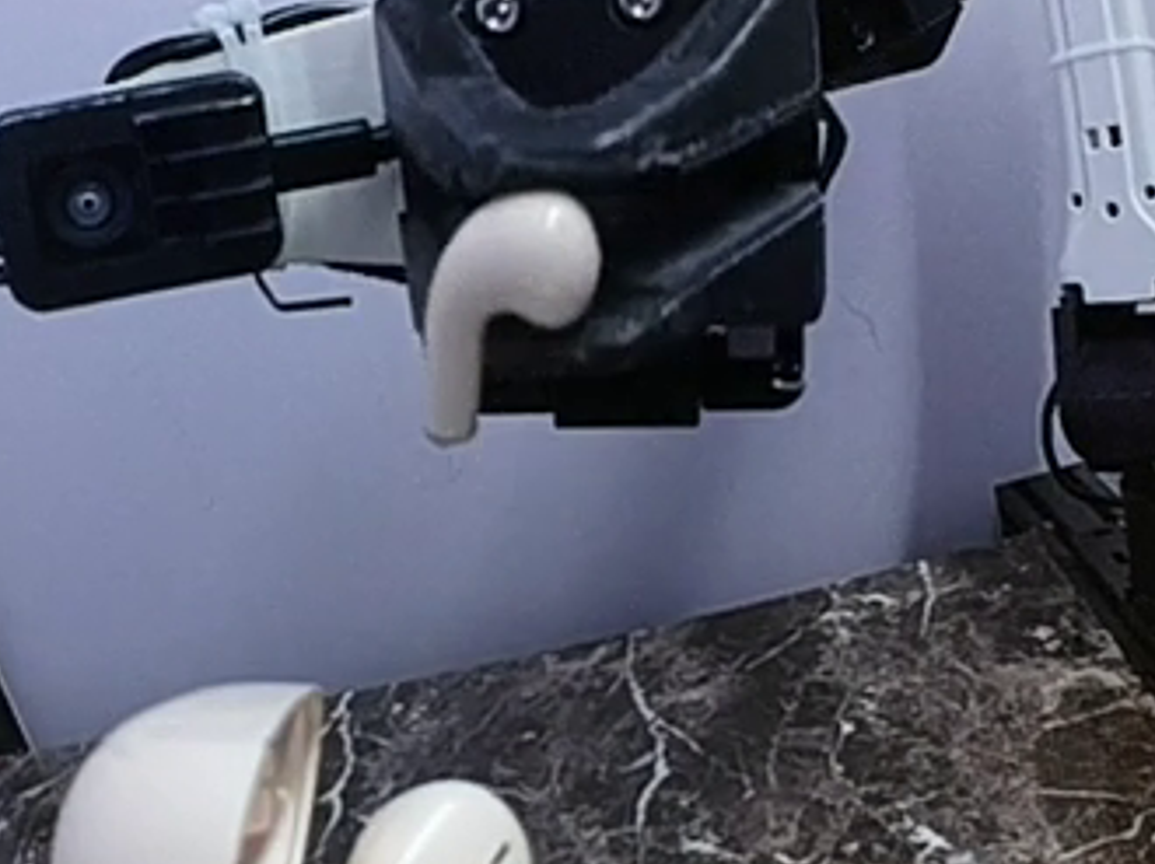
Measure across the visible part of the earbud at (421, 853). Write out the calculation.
True size ≈ 1.5 cm
Edges: (351, 853), (530, 853)
Apparent size = 530 - 351 = 179 px
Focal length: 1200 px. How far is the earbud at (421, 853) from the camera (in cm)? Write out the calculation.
Depth = focal length × true size / apparent size = 1200 × 1.5 / 179 = 10.1 cm
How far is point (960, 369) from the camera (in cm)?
66.5
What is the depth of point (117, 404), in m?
0.78
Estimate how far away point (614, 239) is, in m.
0.13
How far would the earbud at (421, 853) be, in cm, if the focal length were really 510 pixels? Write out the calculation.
Depth = focal length × true size / apparent size = 510 × 1.5 / 179 = 4.3 cm
